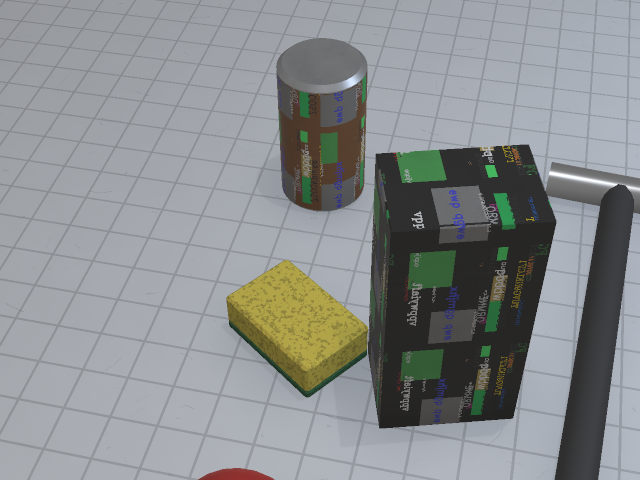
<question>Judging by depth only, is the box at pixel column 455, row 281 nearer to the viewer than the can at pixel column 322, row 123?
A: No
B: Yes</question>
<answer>B</answer>
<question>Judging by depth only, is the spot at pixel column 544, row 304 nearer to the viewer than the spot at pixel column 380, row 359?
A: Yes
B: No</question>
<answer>B</answer>
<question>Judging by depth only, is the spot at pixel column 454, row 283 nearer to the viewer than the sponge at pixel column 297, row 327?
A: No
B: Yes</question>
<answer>B</answer>
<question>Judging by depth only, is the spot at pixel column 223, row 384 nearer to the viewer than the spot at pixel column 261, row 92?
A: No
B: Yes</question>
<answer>B</answer>
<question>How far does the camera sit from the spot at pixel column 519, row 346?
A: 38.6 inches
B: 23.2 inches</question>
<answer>B</answer>
